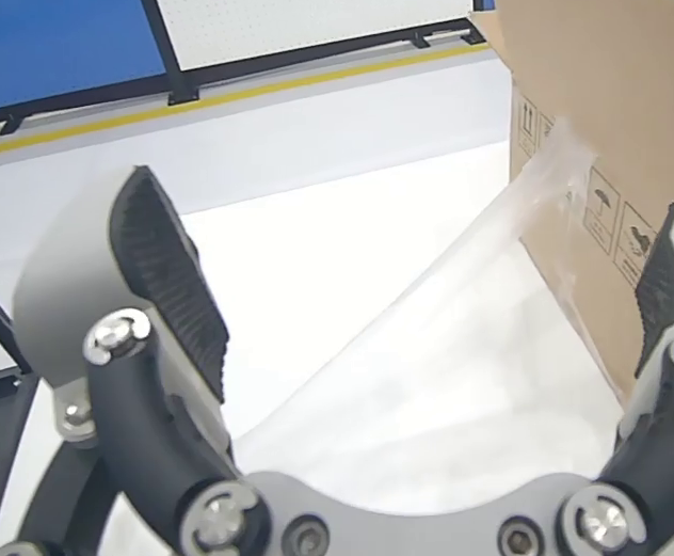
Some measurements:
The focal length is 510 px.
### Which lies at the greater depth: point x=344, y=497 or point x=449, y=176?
point x=449, y=176

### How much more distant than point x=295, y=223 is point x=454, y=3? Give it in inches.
70.5

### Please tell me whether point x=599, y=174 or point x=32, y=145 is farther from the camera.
point x=32, y=145

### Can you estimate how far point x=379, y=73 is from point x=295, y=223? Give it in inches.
78.4

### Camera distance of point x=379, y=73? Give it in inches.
90.7

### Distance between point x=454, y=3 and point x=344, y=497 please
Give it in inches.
101.1

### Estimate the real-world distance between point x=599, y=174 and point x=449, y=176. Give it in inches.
11.3

